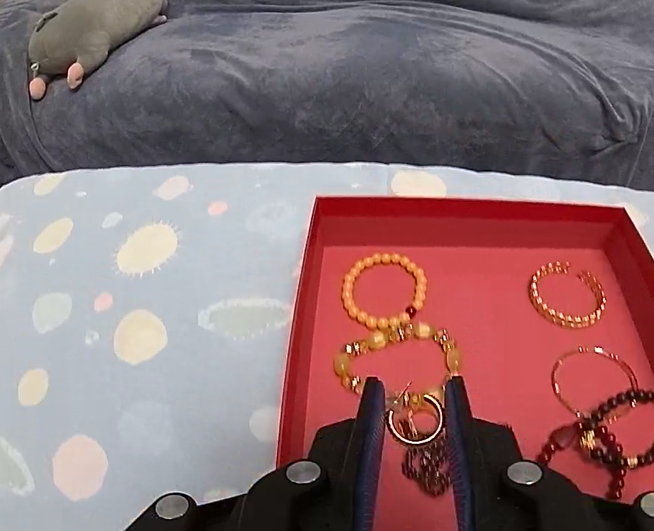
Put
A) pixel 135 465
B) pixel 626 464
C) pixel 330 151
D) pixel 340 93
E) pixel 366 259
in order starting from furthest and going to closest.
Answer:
pixel 330 151
pixel 340 93
pixel 366 259
pixel 135 465
pixel 626 464

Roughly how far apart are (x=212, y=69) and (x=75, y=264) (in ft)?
1.875

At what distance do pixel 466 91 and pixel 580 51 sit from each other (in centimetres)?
34.1

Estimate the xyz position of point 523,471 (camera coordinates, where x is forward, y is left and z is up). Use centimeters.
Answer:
(7.0, -3.6, -4.0)

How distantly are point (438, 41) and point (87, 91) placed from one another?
2.495 ft

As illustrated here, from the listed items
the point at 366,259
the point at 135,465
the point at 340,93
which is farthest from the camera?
the point at 340,93

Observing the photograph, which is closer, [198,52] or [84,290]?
[84,290]

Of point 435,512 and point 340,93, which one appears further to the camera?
point 340,93

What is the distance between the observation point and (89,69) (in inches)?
32.48

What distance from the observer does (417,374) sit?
0.257 m

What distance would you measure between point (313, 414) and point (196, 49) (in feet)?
2.763

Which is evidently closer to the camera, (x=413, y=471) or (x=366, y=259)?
(x=413, y=471)

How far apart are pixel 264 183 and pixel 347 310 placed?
0.174 meters

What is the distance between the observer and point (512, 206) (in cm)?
29.3

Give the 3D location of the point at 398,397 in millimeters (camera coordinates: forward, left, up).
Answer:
(246, -41, -78)

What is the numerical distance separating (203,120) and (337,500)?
83.5 centimetres

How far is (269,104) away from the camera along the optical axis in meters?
0.773

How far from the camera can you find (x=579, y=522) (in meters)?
0.054

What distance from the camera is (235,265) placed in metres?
0.336

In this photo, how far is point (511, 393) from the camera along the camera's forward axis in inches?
9.43

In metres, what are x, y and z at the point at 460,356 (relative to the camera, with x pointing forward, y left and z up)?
(0.262, -0.083, -0.058)

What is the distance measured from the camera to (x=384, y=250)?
329 mm

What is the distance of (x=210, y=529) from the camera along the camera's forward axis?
0.232ft
